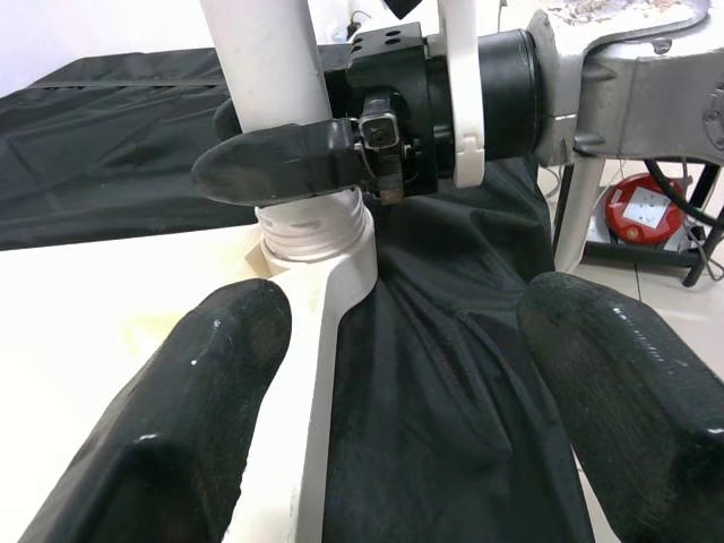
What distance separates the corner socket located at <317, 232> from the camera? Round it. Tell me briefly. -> Along the camera's viewing axis, the corner socket located at <317, 232> is 20cm out.
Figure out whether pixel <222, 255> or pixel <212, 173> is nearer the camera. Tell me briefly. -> Out of pixel <212, 173> and pixel <222, 255>, closest to the camera is pixel <212, 173>.
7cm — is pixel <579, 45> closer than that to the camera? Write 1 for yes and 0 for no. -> 0
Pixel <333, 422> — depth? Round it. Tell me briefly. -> Pixel <333, 422> appears at a camera distance of 18cm.
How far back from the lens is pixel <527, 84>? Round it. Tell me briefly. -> Looking through the camera, pixel <527, 84> is about 16cm away.
